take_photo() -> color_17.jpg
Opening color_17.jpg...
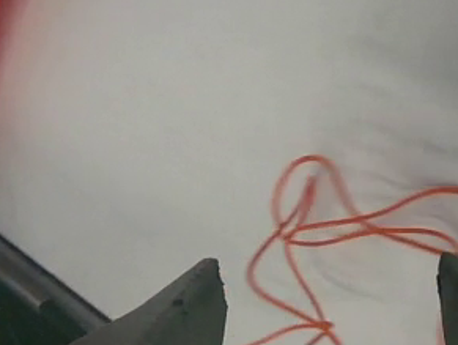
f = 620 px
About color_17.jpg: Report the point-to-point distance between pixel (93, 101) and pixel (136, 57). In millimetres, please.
around 50 millimeters

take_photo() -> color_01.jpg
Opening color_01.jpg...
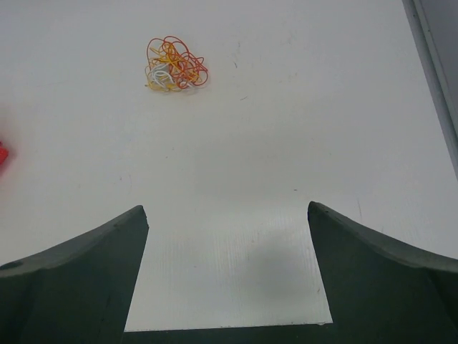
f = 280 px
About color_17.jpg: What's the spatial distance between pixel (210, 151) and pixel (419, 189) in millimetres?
around 106 millimeters

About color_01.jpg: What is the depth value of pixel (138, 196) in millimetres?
around 446 millimeters

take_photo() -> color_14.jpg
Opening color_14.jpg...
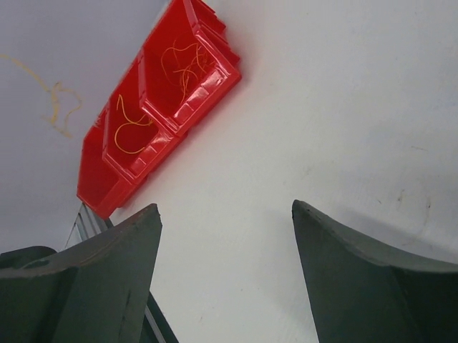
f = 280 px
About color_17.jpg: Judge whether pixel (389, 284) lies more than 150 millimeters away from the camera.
yes

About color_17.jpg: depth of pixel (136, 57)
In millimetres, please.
around 297 millimeters

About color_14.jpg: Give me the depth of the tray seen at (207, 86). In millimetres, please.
around 336 millimeters

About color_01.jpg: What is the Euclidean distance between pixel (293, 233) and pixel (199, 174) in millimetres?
around 166 millimeters

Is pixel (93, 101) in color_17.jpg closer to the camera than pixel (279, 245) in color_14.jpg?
no

